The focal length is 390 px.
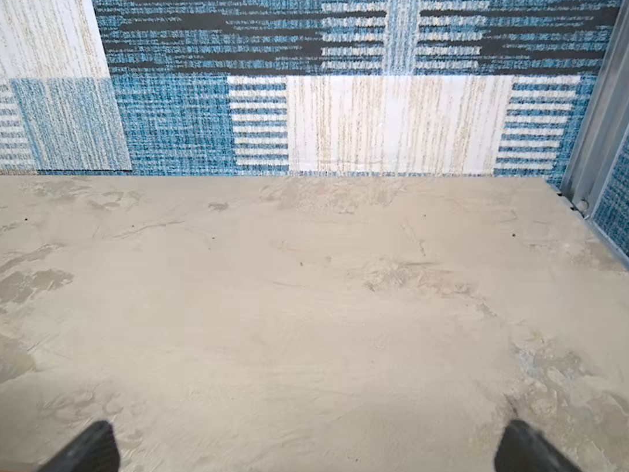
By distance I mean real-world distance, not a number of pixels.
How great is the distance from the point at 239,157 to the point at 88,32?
21.2 cm

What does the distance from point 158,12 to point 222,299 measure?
31.5cm

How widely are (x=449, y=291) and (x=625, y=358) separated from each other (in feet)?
0.381

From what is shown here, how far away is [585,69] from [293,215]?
0.348 m

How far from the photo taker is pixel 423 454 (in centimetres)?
21.6

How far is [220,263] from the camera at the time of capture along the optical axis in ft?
1.126

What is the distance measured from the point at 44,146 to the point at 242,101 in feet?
0.892

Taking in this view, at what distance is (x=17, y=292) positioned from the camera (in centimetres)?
31.7

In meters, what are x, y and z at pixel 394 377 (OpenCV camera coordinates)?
(0.051, 0.084, 0.254)

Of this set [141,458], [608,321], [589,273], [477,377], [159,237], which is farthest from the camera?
[159,237]

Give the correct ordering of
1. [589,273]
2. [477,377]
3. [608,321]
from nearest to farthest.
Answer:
1. [477,377]
2. [608,321]
3. [589,273]

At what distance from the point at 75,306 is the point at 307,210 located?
8.76 inches

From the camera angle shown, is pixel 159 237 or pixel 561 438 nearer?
pixel 561 438

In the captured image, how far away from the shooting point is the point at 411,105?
1.495ft

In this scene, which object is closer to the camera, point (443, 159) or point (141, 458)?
point (141, 458)

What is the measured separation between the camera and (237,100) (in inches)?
18.32

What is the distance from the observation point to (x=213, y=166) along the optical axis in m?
0.510

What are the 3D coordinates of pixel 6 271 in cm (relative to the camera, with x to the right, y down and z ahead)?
(-26.9, 2.8, 33.8)

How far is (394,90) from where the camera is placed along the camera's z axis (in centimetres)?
44.9

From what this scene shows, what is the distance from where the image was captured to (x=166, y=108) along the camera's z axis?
0.473 metres

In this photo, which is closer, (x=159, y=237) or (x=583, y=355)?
(x=583, y=355)

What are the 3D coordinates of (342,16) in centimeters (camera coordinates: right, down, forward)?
(2.9, -22.0, 41.3)

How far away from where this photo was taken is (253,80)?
453 mm
